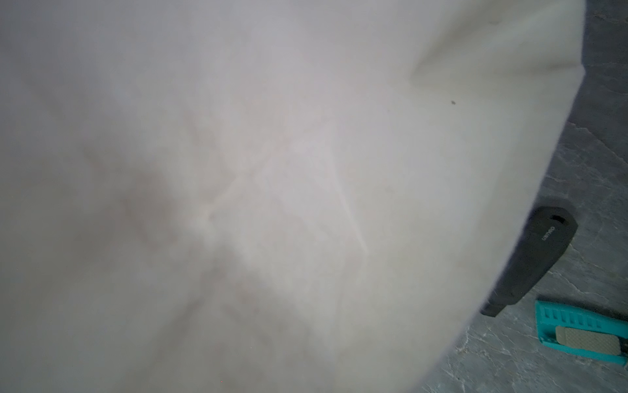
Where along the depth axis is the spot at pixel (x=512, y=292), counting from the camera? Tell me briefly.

Close to 0.20 m.

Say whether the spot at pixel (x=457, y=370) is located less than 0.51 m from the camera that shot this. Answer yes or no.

yes

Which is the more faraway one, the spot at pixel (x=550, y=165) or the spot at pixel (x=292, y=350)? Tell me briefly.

I think the spot at pixel (x=550, y=165).

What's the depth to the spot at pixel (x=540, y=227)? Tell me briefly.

I'd estimate 0.18 m.

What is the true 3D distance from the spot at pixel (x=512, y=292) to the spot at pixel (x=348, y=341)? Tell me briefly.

Straight line: 0.21 m.

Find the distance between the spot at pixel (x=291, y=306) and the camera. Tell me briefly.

It's about 0.19 m away.

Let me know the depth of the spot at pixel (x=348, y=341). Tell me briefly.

Estimated at 0.07 m.

